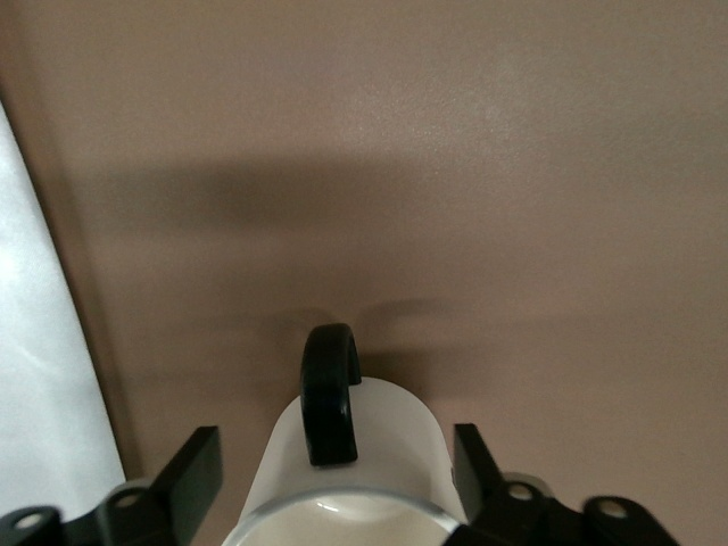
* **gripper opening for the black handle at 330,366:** 1.5cm
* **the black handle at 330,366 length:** 5.0cm
